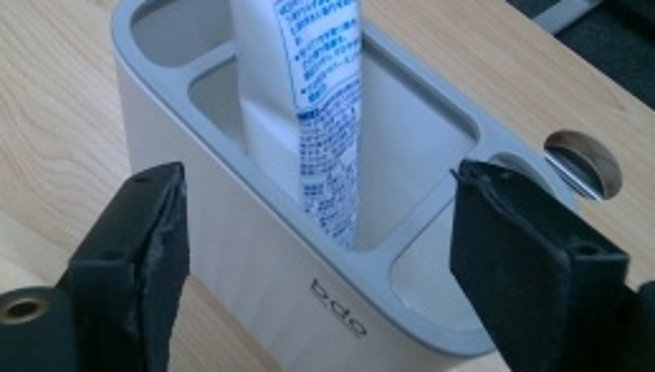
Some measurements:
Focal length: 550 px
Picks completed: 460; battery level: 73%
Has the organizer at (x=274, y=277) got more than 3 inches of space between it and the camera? yes
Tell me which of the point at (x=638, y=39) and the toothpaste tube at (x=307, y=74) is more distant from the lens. the point at (x=638, y=39)
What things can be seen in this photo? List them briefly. Gripper fingers, a divided holder, a tube, a wooden surface
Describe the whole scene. A white and grey holder with several compartments sits on a light wooden surface, with a white and blue tube standing in its middle section. Two dark gripper fingers reach in from the left and right sides. There is a round hole in the surface to the right of the holder.
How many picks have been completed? 460 picks
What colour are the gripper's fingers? The gripper's fingers are black.
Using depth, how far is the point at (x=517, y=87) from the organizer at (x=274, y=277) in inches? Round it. 10 inches
